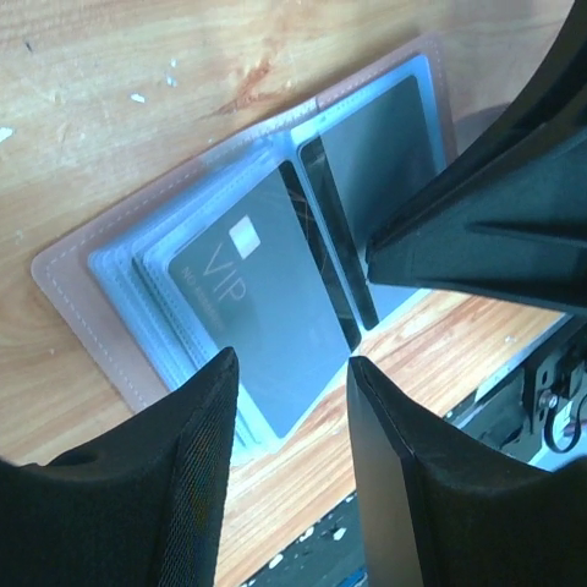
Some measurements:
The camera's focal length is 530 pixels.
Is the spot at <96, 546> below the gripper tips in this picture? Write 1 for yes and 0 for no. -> 1.
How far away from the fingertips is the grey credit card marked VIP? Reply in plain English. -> From the end effector fingertips to the grey credit card marked VIP it is 33 mm.
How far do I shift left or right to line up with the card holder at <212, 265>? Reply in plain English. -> The left-right offset of the card holder at <212, 265> with respect to the end effector is 24 mm to the left.
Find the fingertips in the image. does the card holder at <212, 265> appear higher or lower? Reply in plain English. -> The card holder at <212, 265> is higher in the image.
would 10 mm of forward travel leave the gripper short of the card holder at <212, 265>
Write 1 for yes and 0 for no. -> 1
